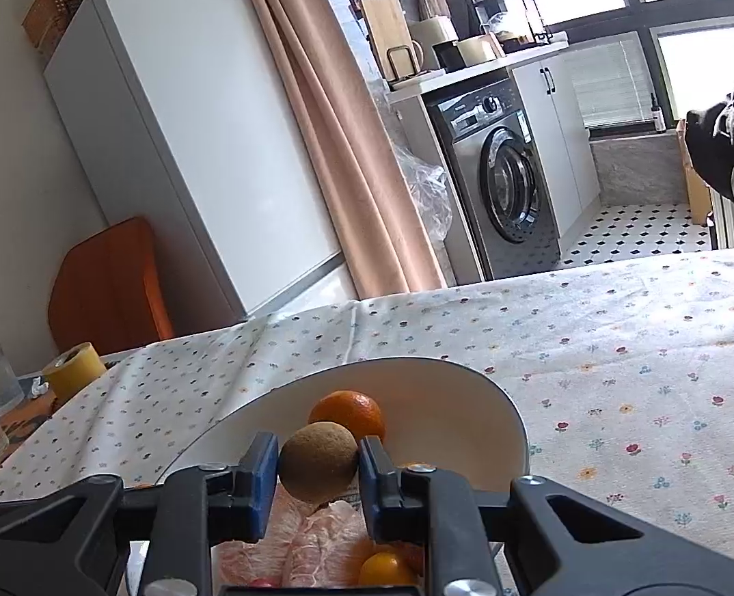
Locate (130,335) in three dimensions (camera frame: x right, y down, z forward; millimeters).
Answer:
(-575, 89, 1149)

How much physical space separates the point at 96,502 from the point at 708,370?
0.946 ft

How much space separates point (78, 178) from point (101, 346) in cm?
51.8

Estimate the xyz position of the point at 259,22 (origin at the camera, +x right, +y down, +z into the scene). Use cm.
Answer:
(-25.0, -68.5, 110.7)

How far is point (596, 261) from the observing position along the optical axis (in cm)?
196.2

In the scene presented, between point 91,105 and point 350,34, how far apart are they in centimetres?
69.2

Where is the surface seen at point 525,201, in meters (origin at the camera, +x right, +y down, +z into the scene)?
(0.617, -0.373, 1.887)

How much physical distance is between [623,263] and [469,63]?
1.636 m

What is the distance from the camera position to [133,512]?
8.2cm

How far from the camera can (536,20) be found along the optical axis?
2.264 metres

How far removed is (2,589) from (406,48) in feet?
5.953

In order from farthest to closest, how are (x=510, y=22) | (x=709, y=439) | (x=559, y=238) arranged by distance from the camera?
1. (x=510, y=22)
2. (x=559, y=238)
3. (x=709, y=439)

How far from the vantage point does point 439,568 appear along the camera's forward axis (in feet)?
0.203

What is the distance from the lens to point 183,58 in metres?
0.975

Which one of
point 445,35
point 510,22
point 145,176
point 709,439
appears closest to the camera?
point 709,439

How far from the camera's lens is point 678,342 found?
268 mm

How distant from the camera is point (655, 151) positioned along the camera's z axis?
2172 mm

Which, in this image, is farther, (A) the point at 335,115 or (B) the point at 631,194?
(B) the point at 631,194

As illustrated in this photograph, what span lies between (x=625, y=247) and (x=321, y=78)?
4.931 ft

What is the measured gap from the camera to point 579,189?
228.2 cm

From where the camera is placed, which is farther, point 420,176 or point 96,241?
point 420,176

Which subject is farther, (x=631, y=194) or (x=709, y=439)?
(x=631, y=194)

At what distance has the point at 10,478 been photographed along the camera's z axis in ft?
1.311
